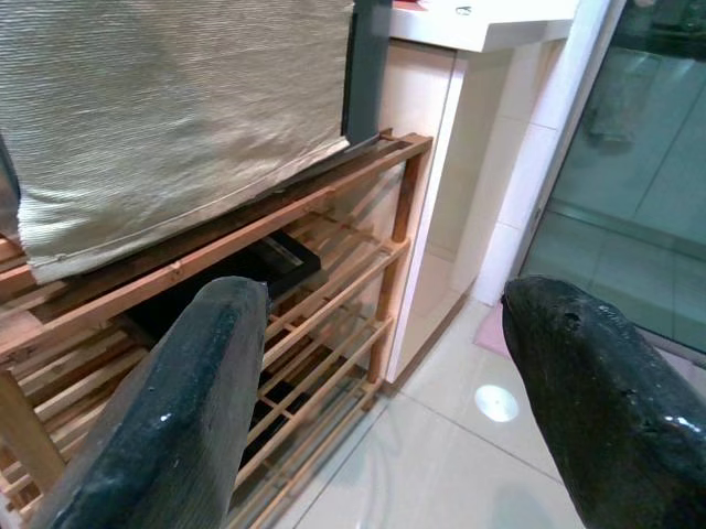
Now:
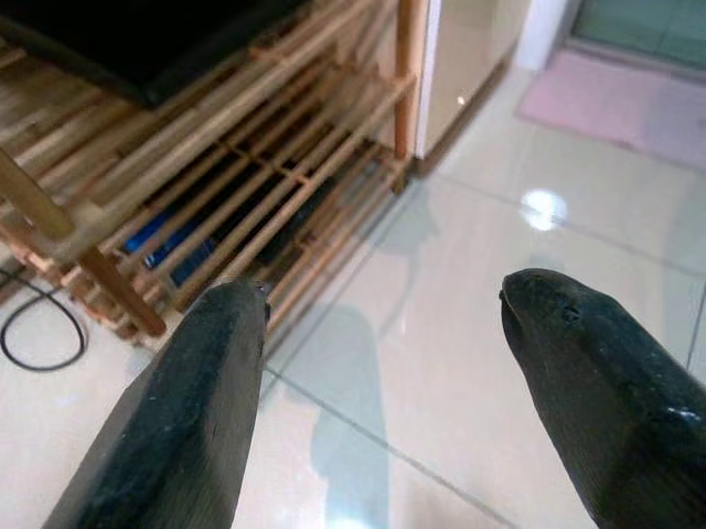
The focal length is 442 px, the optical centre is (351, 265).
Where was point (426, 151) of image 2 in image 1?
[395, 377]
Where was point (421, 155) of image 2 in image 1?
[391, 381]
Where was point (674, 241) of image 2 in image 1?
hidden
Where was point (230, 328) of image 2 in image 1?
on the gripper
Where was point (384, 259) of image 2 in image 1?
[347, 482]
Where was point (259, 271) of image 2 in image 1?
hidden
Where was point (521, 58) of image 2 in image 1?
[479, 293]
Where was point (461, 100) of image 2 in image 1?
[428, 331]
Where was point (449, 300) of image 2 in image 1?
out of view
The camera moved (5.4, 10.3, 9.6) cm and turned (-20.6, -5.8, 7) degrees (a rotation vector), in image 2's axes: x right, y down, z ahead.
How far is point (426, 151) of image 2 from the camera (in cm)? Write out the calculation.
Same point in image 1: (395, 377)
Lens distortion: small
Corrected for the turn = (395, 377) rotated by (20.6, 5.8, -7) degrees = (443, 207)
Disparity in y = 207 − 151 = 56 px
Pixels from centre = 207 − 265 = -58 px
Depth = (focal length × move down − pixels from centre × move ahead) / disparity = (442 × 10.3 − (-58) × 9.6) / 56 = (4552.6 − (-556.8)) / 56 = 5109.4 / 56 = 91.2 cm
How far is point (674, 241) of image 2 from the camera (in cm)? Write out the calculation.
Same point in image 1: hidden, so can't triangulate
Depth by eye ≈ 86.9 cm
